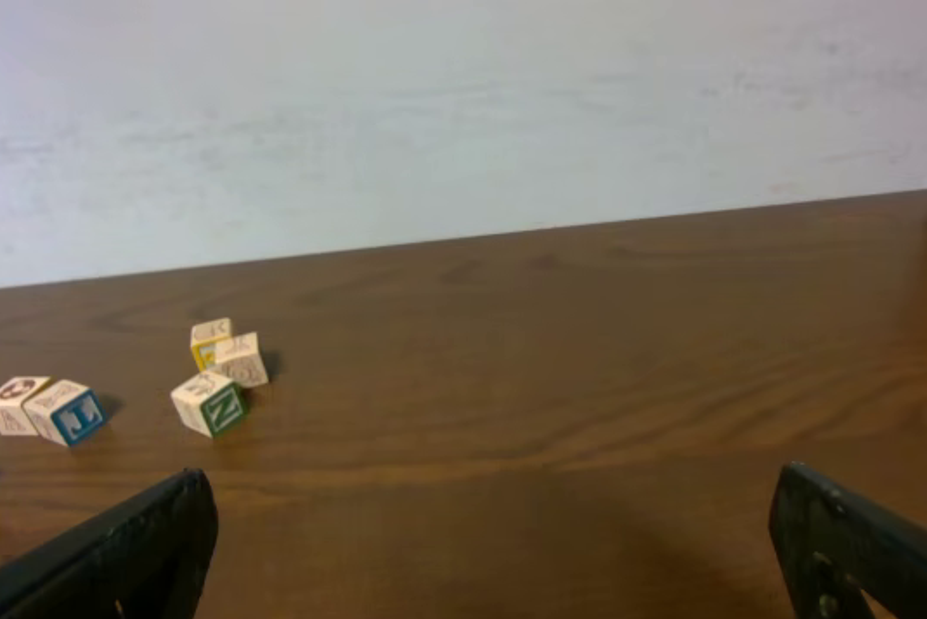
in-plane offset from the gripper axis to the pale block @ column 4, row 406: Left 32.2 cm; down 14.2 cm
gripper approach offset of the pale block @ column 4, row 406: 23.8 cm
